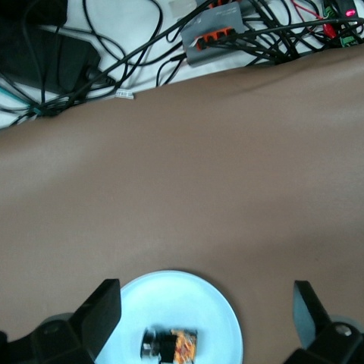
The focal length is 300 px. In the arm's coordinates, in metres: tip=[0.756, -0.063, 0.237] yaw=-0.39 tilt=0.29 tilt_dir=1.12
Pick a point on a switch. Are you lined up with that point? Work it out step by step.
Switch: pixel (170, 346)
Spot straight below the gripper: (216, 267)
Error right in the picture ≈ -0.056 m
Error up in the picture ≈ -0.092 m
Picture right, in the arm's axes = (cos(yaw), sin(yaw)) = (cos(-0.39), sin(-0.39)) = (0.925, -0.380)
Picture up, in the arm's axes = (-sin(yaw), cos(yaw)) = (0.380, 0.925)
Move = error right × picture right + error up × picture up = -0.056 × (0.925, -0.380) + (-0.092) × (0.380, 0.925) = (-0.087, -0.064) m
New position = tip + move = (0.756, -0.063) + (-0.087, -0.064) = (0.669, -0.127) m
Length of the move = √((-0.087)² + (-0.064)²) = 0.108 m
Lined up (within 0.02 m)? 0.108 ≥ 0.02, so no
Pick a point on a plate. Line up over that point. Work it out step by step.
Plate: pixel (207, 299)
Spot straight below the gripper: (216, 267)
Error right in the picture ≈ -0.012 m
Error up in the picture ≈ -0.040 m
Picture right, in the arm's axes = (cos(yaw), sin(yaw)) = (cos(-0.39), sin(-0.39)) = (0.925, -0.380)
Picture up, in the arm's axes = (-sin(yaw), cos(yaw)) = (0.380, 0.925)
Move = error right × picture right + error up × picture up = -0.012 × (0.925, -0.380) + (-0.040) × (0.380, 0.925) = (-0.026, -0.032) m
New position = tip + move = (0.756, -0.063) + (-0.026, -0.032) = (0.730, -0.095) m
Length of the move = √((-0.026)² + (-0.032)²) = 0.041 m
Lined up to begin with (within 0.02 m)? 0.041 ≥ 0.02, so no
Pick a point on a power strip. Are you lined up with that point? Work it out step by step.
Power strip: pixel (216, 27)
Spot straight below the gripper: (216, 267)
Error right in the picture ≈ 0.004 m
Error up in the picture ≈ 0.348 m
Picture right, in the arm's axes = (cos(yaw), sin(yaw)) = (cos(-0.39), sin(-0.39)) = (0.925, -0.380)
Picture up, in the arm's axes = (-sin(yaw), cos(yaw)) = (0.380, 0.925)
Move = error right × picture right + error up × picture up = 0.004 × (0.925, -0.380) + 0.348 × (0.380, 0.925) = (0.136, 0.320) m
New position = tip + move = (0.756, -0.063) + (0.136, 0.320) = (0.892, 0.257) m
Length of the move = √(0.136² + 0.320²) = 0.348 m
Lined up (within 0.02 m)? 0.348 ≥ 0.02, so no
